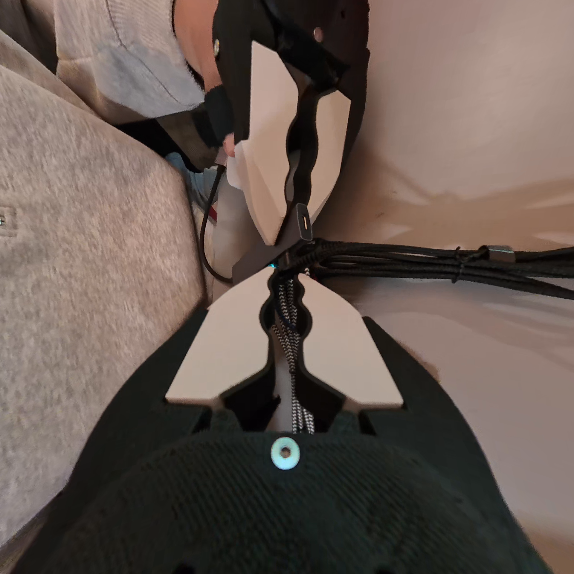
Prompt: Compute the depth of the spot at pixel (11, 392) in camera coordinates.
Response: 15.4 cm

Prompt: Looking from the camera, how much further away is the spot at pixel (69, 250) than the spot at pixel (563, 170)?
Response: 5.1 cm

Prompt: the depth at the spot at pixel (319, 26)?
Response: 11.9 cm

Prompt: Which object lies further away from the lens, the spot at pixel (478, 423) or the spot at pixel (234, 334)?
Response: the spot at pixel (478, 423)

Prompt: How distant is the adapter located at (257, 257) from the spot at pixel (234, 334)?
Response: 8.5 cm

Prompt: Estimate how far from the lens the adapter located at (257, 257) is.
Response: 16.2 cm

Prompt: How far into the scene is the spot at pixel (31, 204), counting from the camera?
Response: 17.8 cm

